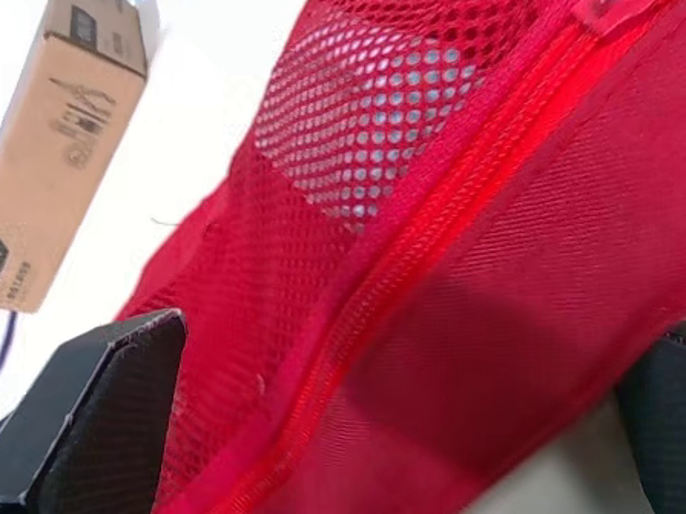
For this image, is the point at <393, 128> less than 30 cm away from the camera?
a) Yes
b) No
-> a)
how far away is the point at <631, 419> from the camera in this shot
a) 8.6 cm
b) 14.0 cm
-> a)
How much larger is the depth of the point at <435, 40> than that of the point at <674, 246>?
a) 1.7 cm
b) 9.0 cm
c) 3.0 cm
d) 5.1 cm
-> c)
what depth is the point at <29, 313> at
a) 30.0 cm
b) 51.7 cm
-> b)
How far is the point at <393, 128> located from the point at <424, 207>?
a) 3.4 cm
b) 1.6 cm
c) 0.7 cm
d) 7.3 cm
-> a)
dist the point at <435, 40> to the point at <29, 313>?
a) 50.7 cm
b) 35.0 cm
-> a)
Tell me how far into the scene the point at <424, 207> sits, measured from the camera.
a) 39.8 cm
b) 8.8 cm
c) 14.6 cm
d) 24.1 cm
-> b)
How far are the point at <674, 246> and the point at <315, 365> from each other?
a) 2.6 cm
b) 1.2 cm
c) 5.8 cm
d) 0.6 cm
-> c)
